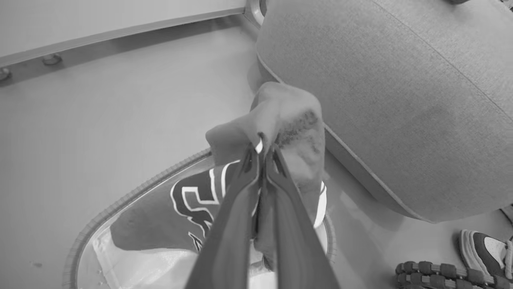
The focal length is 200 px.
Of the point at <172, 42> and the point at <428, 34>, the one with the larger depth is the point at <172, 42>.
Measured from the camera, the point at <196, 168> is 273 mm away.
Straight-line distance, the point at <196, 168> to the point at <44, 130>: 354 mm.
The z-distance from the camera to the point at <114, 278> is 229 mm.
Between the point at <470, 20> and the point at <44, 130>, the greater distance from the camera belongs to the point at <44, 130>.
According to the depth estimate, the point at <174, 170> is 255 mm from the camera.
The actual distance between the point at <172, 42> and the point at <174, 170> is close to 473 mm.
